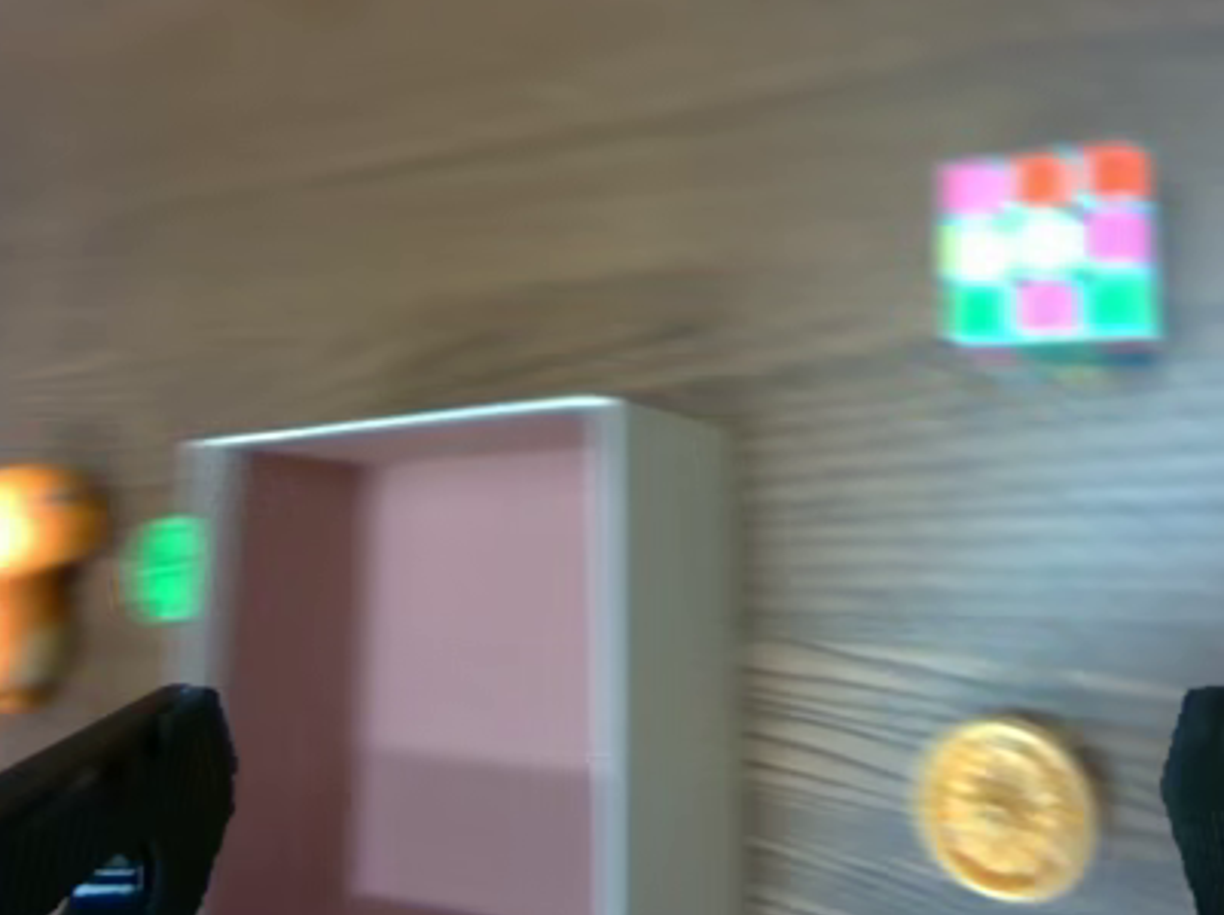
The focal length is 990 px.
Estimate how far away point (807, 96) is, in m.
0.393
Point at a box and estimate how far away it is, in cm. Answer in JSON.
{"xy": [459, 638], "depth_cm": 42.4}
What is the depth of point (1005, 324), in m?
0.285
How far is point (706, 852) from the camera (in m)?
0.323
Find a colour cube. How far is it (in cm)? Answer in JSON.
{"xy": [1048, 266], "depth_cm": 28.2}
